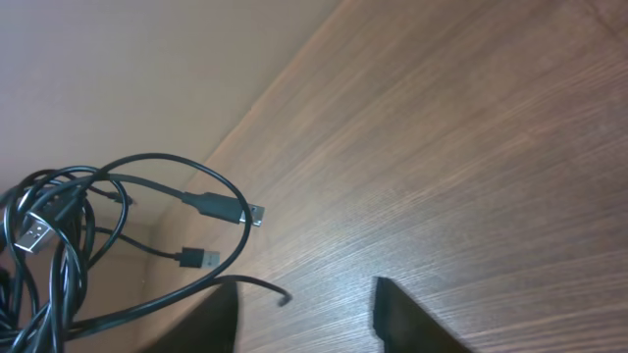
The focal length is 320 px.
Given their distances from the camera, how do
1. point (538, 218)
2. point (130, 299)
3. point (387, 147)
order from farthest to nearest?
point (130, 299), point (387, 147), point (538, 218)

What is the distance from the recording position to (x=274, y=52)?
610 millimetres

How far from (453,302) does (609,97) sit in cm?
18.9

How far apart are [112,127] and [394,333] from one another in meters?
0.778

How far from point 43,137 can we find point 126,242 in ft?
1.362

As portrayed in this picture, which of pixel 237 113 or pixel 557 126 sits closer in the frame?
pixel 557 126

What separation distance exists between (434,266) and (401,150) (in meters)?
0.127

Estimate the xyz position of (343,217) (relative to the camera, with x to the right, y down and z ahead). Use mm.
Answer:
(40, 50, 388)

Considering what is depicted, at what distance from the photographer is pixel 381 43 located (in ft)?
1.388

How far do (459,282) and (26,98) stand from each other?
0.785 metres

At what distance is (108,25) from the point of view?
0.521m

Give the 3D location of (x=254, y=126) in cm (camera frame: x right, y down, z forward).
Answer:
(-11.5, -10.1, 65.5)

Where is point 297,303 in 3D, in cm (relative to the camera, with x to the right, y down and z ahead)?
(-1.7, 16.4, 40.9)

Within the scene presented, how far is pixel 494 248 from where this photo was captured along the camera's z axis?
9.88 inches

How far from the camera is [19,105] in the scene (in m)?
0.611

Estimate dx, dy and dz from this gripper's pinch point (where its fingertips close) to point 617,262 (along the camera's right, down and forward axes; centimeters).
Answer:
(19.1, 1.9, 10.1)

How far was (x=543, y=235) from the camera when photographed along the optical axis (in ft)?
0.749

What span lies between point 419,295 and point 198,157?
2.174 ft

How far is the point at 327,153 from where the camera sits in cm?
44.8

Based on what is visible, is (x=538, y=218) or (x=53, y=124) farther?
(x=53, y=124)

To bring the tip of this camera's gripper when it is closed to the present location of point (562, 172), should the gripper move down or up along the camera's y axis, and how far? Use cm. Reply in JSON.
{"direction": "up", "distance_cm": 3.8}

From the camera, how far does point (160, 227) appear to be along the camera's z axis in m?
0.980

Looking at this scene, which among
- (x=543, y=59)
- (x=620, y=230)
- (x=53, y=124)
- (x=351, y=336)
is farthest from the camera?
(x=53, y=124)

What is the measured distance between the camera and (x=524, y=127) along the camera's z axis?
258 millimetres

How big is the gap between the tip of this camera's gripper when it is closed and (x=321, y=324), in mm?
306

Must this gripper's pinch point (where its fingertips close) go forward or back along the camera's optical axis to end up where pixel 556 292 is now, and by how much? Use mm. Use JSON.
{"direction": "forward", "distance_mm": 119}

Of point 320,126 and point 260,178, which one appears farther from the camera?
point 260,178
